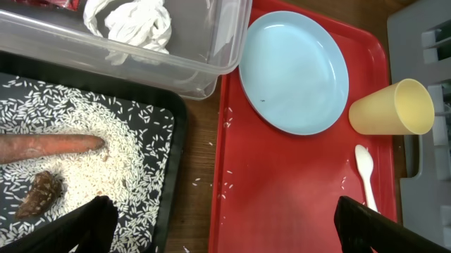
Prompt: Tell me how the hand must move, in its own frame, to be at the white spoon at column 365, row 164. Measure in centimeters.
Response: Right by 21.9 cm; down by 13.7 cm; forward by 22.3 cm.

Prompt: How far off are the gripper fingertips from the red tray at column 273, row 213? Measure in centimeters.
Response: 23.0 cm.

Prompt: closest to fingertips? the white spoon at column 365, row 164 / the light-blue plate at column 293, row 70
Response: The light-blue plate.

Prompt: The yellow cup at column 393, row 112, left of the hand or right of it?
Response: Right.

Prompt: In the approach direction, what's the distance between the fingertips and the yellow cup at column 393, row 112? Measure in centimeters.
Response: 19.4 cm.

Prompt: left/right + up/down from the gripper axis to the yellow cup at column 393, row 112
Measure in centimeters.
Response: Right by 21.2 cm; down by 3.7 cm.

